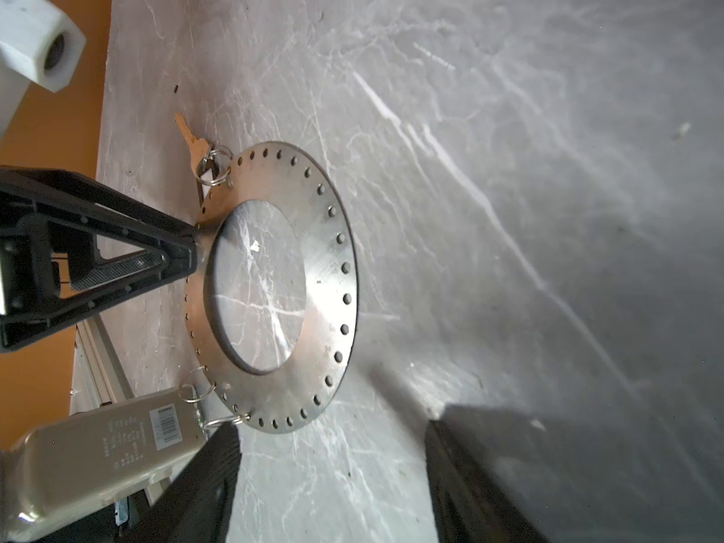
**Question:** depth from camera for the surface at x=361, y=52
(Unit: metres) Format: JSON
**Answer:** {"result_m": 0.117}

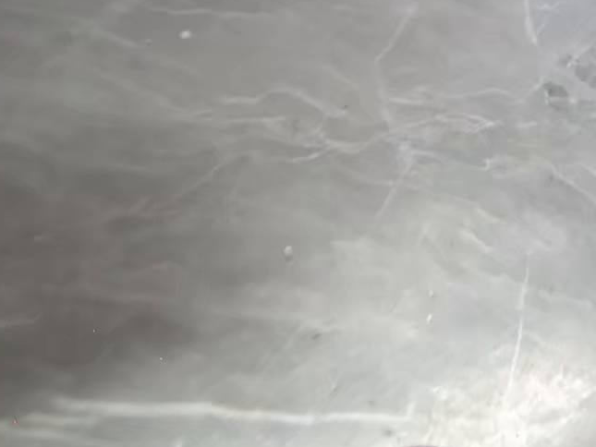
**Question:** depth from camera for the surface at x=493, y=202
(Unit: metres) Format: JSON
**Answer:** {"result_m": 0.161}

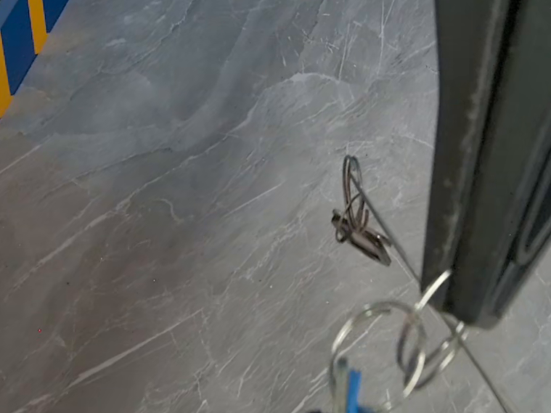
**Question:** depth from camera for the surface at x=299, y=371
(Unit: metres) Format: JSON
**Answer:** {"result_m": 0.413}

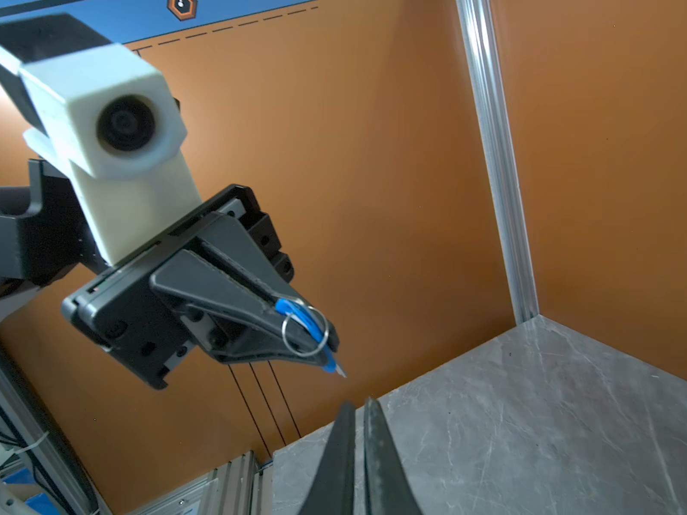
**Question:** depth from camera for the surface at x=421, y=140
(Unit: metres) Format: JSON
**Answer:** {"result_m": 0.605}

